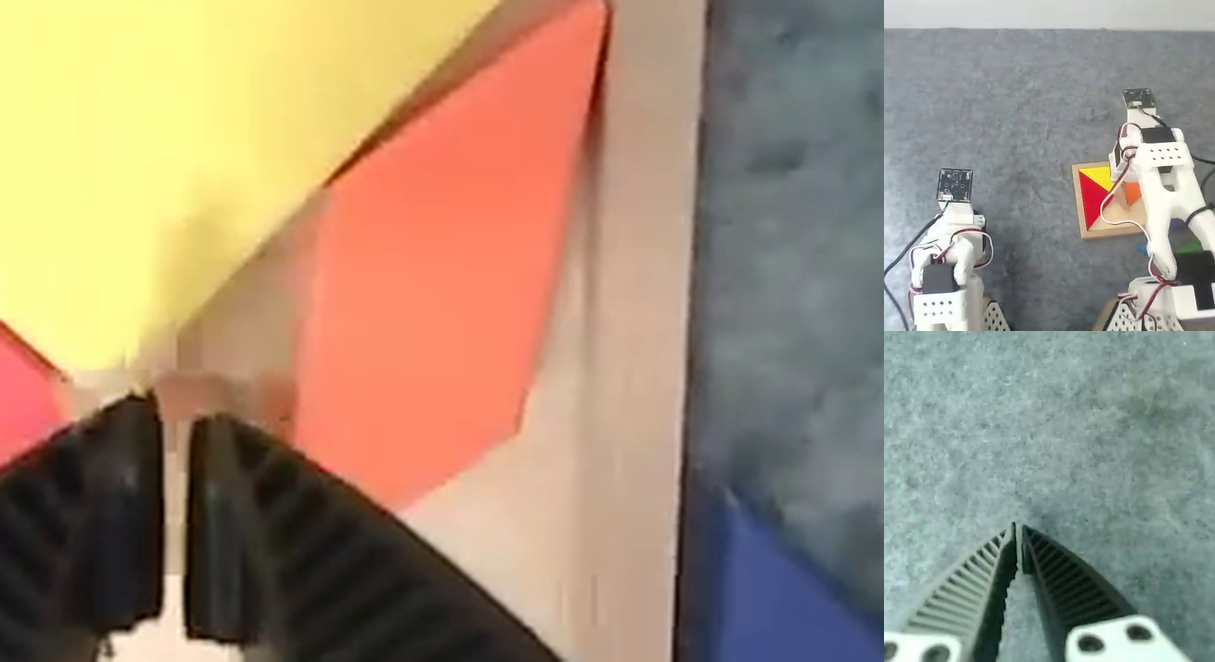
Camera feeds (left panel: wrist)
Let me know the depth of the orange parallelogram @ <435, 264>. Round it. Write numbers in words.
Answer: Six inches
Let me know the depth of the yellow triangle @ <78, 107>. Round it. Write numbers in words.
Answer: Six inches
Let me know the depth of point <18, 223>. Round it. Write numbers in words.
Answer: Six inches
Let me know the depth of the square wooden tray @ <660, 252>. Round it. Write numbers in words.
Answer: Six inches
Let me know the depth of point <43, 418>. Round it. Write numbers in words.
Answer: Six inches
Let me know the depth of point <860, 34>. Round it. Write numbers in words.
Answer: Six inches
